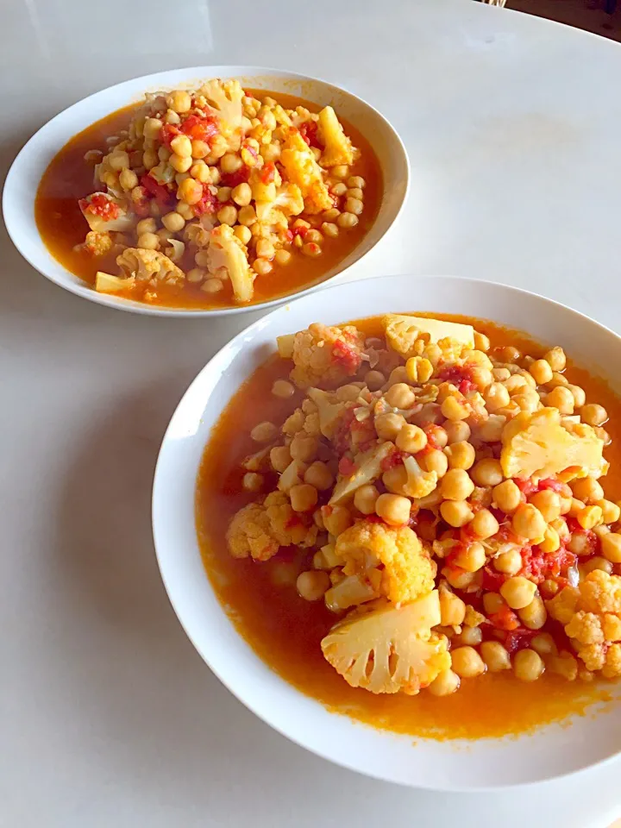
From the viewpoint of this photo, the yellow turmeric-stained cauliflower located at 389,647 is 43 centimeters away.
As far as I can tell, the chickpea and cauliflower stew located at 210,198 is 58 centimeters from the camera.
From the viewpoint of this photo, the surface at 529,143 is 68 centimeters away.
The range from the camera to the surface at 249,355 is 52 centimeters.
